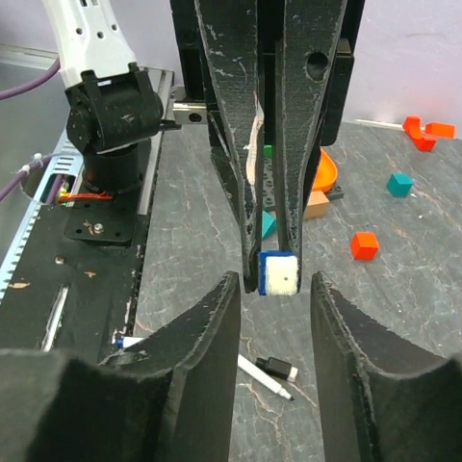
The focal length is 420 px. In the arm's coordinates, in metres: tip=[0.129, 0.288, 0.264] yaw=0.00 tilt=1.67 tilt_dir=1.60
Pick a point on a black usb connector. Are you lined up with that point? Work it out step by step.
Black usb connector: pixel (276, 368)
Where the gripper would land if it went straight down: below the picture
Offset right in the picture ≈ 0.055 m
Offset up in the picture ≈ 0.090 m
Picture right, in the arm's axes = (cos(yaw), sin(yaw)) = (cos(0.00), sin(0.00)) = (1.000, 0.000)
Picture up, in the arm's axes = (-sin(yaw), cos(yaw)) = (0.000, 1.000)
Move = offset right × picture right + offset up × picture up = 0.055 × (1.000, 0.000) + 0.090 × (0.000, 1.000) = (0.055, 0.090) m
Goal = tip + move = (0.129, 0.288) + (0.055, 0.090) = (0.184, 0.378) m
Length of the move = √(0.055² + 0.090²) = 0.105 m
Lined up (within 0.02 m)? 0.105 ≥ 0.02, so no
